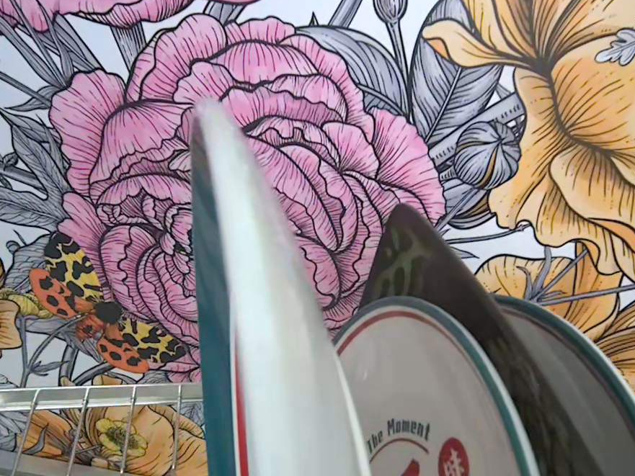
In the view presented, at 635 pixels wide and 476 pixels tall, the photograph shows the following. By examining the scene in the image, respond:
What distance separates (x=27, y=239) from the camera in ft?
1.544

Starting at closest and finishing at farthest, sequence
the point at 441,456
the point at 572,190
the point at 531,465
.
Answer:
the point at 531,465 < the point at 441,456 < the point at 572,190

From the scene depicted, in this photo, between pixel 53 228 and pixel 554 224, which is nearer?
pixel 554 224

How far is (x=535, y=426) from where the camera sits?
0.390 ft

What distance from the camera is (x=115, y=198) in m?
0.439

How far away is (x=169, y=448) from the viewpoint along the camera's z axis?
1.901 feet

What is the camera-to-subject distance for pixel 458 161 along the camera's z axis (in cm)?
38.3

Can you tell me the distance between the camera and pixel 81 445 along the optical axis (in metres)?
0.597

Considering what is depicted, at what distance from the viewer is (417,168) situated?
39.0cm

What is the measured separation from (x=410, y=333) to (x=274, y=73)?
9.92 inches

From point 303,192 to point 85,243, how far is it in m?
0.207

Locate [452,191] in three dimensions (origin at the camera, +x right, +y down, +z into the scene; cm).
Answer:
(11.1, -3.3, 39.4)

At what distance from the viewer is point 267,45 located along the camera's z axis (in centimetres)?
37.1

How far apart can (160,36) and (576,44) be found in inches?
11.52

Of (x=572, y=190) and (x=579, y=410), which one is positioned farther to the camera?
(x=572, y=190)

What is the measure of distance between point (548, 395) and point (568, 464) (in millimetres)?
16

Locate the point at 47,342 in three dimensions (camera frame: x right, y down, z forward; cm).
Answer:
(-27.7, 10.5, 52.5)

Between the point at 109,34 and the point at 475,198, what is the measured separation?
29.4 cm

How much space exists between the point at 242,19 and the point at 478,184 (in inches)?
8.18

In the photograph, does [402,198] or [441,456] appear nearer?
[441,456]

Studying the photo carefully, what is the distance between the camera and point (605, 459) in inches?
5.05

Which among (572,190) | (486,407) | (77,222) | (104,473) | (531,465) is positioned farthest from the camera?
(104,473)

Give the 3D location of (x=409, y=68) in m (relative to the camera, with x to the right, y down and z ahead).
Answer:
(0.068, -0.112, 0.362)
